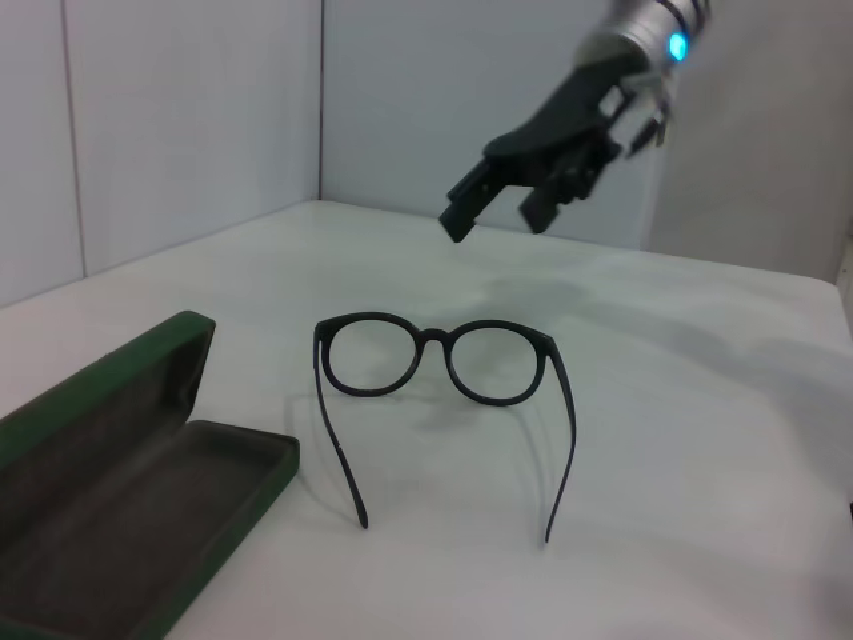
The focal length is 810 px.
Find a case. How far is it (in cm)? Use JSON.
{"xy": [121, 495], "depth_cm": 37.4}
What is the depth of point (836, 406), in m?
0.54
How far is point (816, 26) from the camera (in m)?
1.63
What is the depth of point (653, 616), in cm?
33.5
